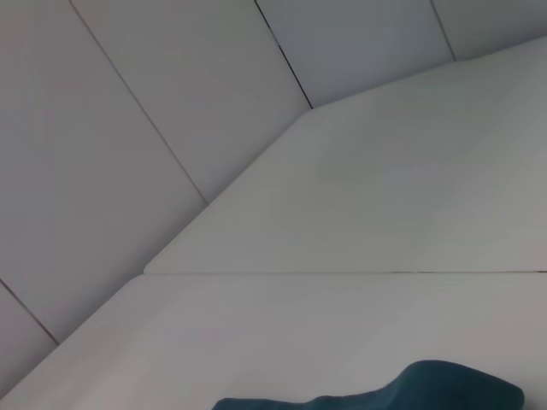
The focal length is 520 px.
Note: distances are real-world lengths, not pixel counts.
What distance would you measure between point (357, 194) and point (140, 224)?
0.47 metres

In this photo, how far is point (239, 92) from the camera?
116.4cm

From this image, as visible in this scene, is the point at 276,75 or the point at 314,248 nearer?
the point at 314,248

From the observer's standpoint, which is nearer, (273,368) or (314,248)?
(273,368)

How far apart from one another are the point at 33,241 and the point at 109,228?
13.1 cm

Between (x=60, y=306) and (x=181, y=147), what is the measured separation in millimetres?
382

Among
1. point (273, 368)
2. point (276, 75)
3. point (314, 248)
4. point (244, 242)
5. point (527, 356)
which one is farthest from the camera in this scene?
point (276, 75)

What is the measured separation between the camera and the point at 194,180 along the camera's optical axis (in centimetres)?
108.4

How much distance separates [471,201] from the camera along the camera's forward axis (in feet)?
1.82

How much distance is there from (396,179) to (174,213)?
0.51 meters

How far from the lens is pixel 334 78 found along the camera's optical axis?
3.887ft

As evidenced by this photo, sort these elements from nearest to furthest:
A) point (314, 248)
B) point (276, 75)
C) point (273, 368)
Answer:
1. point (273, 368)
2. point (314, 248)
3. point (276, 75)

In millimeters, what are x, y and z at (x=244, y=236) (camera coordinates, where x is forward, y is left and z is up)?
(820, 53, -45)

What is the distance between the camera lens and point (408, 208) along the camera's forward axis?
0.61 m

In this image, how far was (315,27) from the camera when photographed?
3.707 feet

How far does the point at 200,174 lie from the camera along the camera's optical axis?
43.07 inches

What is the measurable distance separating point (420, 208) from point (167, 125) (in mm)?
617

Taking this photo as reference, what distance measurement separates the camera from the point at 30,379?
31.11 inches

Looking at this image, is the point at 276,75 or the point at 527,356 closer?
the point at 527,356

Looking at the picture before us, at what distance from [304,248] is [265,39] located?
2.298ft

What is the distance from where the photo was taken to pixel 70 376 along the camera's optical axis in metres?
0.72

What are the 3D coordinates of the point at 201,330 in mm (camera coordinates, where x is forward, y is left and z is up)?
(634, 94, -151)

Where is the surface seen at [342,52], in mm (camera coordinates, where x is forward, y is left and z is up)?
(1128, -138, 337)
